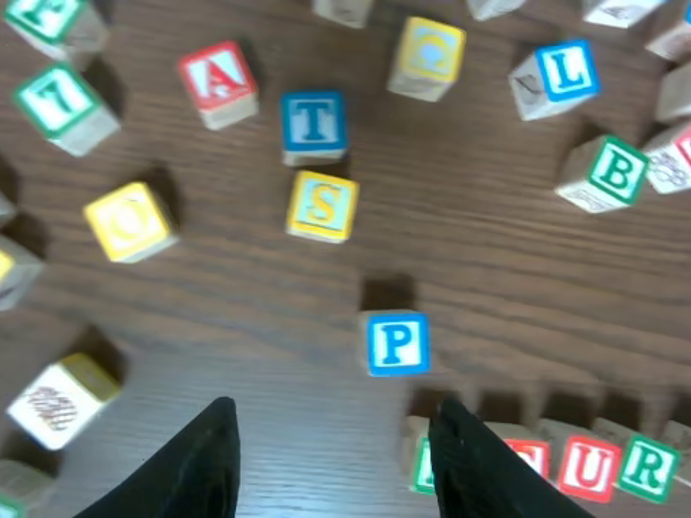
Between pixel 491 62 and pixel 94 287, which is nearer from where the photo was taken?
pixel 94 287

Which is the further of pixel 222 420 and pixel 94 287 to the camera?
pixel 94 287

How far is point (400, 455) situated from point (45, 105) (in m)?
0.256

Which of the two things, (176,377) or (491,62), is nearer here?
(176,377)

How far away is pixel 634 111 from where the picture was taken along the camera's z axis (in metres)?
0.290

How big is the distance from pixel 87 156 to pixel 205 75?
0.265 feet

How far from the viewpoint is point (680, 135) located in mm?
261

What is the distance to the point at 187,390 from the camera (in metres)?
0.249

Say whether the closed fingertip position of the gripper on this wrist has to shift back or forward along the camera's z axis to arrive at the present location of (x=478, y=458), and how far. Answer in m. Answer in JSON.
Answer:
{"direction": "back", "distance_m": 0.026}

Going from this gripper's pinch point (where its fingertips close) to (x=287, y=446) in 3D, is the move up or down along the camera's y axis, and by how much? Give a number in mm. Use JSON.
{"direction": "down", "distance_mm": 69}

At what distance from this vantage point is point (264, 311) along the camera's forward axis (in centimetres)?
25.6

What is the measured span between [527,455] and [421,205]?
0.472 ft

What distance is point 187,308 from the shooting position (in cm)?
25.1

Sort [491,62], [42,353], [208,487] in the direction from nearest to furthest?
[208,487] < [42,353] < [491,62]

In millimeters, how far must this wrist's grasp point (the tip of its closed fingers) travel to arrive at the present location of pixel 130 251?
164

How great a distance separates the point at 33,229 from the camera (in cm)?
24.2

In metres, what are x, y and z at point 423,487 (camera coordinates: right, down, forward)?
(0.039, 0.114, 0.234)

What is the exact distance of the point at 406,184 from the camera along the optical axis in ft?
0.884

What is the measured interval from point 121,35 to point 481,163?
215mm

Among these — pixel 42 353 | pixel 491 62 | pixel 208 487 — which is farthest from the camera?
pixel 491 62

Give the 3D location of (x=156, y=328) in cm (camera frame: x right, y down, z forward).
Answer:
(-10.2, 3.8, 24.8)

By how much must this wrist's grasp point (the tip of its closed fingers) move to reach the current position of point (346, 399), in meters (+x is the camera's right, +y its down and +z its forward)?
(0.004, 0.044, 0.165)

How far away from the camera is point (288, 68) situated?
0.864ft

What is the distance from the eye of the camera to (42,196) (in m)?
0.243

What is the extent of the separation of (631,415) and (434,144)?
20.0 cm

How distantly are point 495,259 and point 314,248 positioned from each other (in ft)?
0.347

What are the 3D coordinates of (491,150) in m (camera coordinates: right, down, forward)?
(0.086, -0.064, 0.277)
